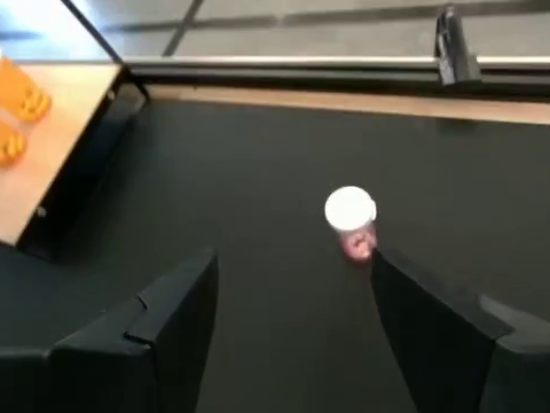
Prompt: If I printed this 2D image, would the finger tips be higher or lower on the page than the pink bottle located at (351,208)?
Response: The finger tips are lower in the 2D image.

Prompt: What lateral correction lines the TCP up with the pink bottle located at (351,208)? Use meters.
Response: 0.035 m right or so.

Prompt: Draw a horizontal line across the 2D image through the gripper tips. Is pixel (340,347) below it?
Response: Yes.

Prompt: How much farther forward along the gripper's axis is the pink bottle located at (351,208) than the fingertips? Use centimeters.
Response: Approx. 9.6 cm.

